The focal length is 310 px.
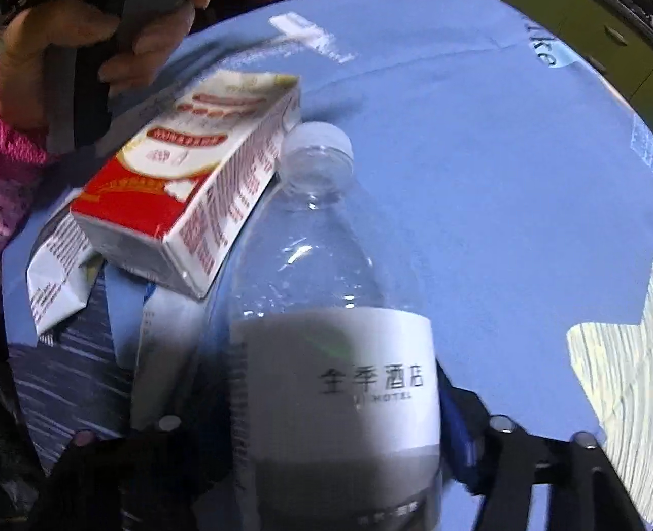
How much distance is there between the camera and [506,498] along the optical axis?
4.3 centimetres

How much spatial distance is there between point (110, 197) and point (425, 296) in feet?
0.422

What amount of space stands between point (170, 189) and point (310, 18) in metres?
0.234

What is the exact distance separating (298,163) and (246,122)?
29 mm

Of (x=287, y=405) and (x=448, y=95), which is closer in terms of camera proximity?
(x=287, y=405)

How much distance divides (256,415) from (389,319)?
40mm

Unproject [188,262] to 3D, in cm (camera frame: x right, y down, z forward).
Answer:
(-4.7, -0.2, 10.0)

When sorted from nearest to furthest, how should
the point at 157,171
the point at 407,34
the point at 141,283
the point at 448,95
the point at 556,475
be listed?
the point at 556,475
the point at 157,171
the point at 141,283
the point at 448,95
the point at 407,34

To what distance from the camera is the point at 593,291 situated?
0.405ft

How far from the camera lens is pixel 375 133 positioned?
159mm

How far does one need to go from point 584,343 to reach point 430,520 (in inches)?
4.74

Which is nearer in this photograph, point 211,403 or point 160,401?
point 211,403

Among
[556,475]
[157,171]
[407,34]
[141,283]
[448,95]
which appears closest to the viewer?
[556,475]

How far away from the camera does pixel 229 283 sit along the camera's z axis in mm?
127

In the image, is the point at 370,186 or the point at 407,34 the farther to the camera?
the point at 407,34

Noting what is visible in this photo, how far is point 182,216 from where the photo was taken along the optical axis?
90mm

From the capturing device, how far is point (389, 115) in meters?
0.166

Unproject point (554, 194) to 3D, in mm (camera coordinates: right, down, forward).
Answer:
(135, -45, 147)

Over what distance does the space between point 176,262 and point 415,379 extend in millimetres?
81

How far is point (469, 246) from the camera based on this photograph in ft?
0.438

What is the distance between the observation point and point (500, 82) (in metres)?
0.185

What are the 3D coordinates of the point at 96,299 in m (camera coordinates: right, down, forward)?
(-0.115, 0.015, 0.124)

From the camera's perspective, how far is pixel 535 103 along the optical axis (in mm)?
178
